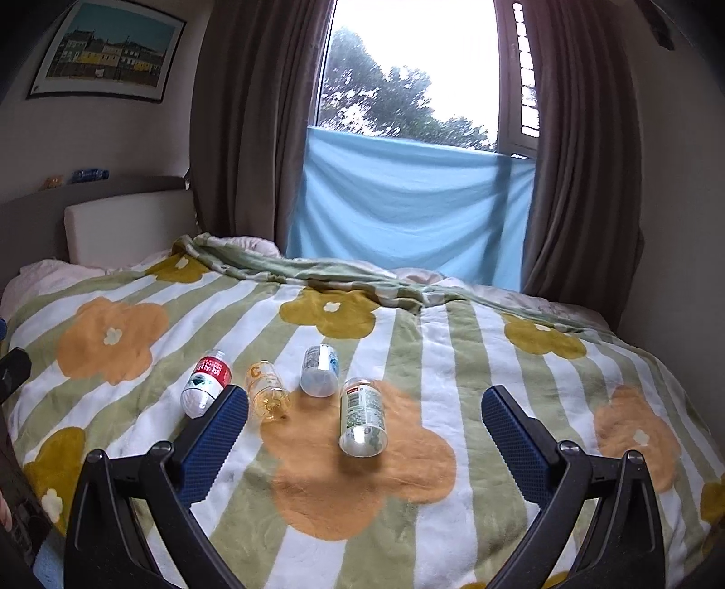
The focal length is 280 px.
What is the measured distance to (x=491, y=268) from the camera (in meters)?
1.184

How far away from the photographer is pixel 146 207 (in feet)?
2.567

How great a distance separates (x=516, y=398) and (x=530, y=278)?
0.752 m

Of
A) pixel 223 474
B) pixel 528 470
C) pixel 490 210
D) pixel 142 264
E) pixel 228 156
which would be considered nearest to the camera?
pixel 528 470

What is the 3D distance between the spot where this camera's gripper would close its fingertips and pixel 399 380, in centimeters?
37.4

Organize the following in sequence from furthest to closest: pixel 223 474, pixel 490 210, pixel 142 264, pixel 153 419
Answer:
pixel 490 210
pixel 142 264
pixel 153 419
pixel 223 474

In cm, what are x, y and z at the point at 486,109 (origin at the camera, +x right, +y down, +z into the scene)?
(55.9, -90.0, 92.6)

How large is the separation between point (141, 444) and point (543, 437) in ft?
1.410

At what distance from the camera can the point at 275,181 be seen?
3.288 ft

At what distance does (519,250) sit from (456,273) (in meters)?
0.318

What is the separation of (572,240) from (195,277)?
1.380 m

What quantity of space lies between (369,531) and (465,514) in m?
0.113

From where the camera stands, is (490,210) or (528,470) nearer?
(528,470)

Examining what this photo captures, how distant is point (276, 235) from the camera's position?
112.6cm

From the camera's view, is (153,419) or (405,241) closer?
(153,419)

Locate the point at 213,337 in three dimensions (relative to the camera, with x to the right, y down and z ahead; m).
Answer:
(-0.315, 0.060, 0.523)

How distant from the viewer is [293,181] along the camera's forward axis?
1.042 metres

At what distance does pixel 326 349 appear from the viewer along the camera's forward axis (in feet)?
1.511

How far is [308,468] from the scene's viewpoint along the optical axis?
0.298 metres

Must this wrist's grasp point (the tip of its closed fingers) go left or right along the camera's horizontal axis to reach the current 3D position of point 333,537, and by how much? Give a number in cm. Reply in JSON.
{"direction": "left", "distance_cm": 3.2}

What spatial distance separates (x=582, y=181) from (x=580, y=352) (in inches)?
29.13

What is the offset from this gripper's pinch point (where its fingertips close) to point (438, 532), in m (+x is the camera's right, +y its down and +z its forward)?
(0.081, 0.207, 0.093)

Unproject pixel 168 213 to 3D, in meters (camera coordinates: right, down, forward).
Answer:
(-0.812, -0.399, 0.901)

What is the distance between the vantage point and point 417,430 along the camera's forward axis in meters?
0.374

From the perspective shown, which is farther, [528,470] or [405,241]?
[405,241]

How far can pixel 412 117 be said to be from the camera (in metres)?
1.003

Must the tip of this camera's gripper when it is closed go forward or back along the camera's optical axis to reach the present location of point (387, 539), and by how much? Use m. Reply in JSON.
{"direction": "forward", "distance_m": 0.088}
